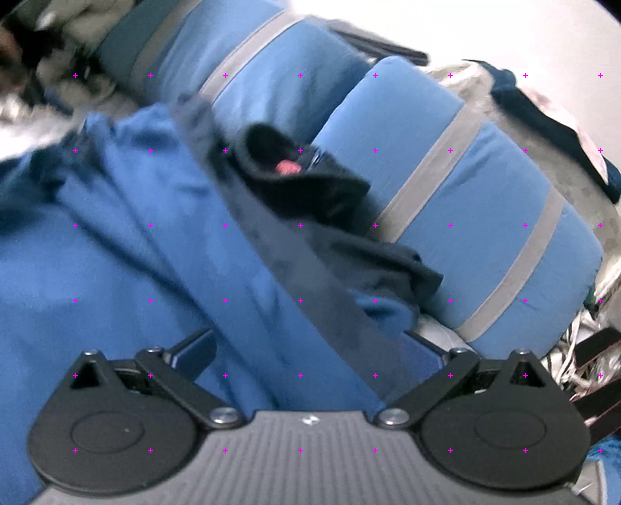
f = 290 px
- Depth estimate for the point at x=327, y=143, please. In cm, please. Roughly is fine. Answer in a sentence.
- In this image, the depth of the point at x=327, y=143 is roughly 43 cm.
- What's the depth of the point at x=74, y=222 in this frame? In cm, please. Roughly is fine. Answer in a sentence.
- The point at x=74, y=222 has a depth from the camera of 18 cm.
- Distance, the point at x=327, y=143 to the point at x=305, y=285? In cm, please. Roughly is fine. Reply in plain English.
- Straight-line distance, the point at x=327, y=143 to the point at x=305, y=285: 27 cm.
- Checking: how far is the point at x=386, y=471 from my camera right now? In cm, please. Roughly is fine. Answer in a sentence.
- From the viewpoint of this photo, the point at x=386, y=471 is 4 cm away.
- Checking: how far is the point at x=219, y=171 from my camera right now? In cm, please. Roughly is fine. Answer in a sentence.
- The z-distance from the camera to the point at x=219, y=171 is 34 cm.
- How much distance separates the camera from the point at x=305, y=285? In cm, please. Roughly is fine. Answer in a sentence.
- Judging by eye, the point at x=305, y=285 is 27 cm from the camera.
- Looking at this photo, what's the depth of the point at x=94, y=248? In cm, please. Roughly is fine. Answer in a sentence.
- The camera sees the point at x=94, y=248 at a depth of 19 cm.
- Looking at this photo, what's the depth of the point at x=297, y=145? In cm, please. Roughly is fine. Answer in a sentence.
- The camera sees the point at x=297, y=145 at a depth of 43 cm.
